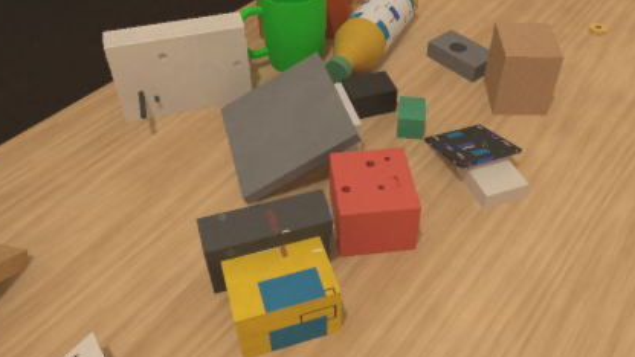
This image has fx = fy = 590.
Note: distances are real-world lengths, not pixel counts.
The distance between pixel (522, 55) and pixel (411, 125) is 138 millimetres.
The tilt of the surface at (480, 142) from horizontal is 21°.
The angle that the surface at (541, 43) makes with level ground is 0°.
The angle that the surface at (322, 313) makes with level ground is 90°.
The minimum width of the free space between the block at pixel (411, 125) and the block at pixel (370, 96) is 7 millimetres.
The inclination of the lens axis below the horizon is 46°.
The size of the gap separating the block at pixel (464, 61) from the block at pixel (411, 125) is 93 millimetres.
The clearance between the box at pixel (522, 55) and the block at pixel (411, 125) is 79 millimetres.
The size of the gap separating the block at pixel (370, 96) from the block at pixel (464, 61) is 95 millimetres.
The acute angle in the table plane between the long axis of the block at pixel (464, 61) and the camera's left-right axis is 50°.
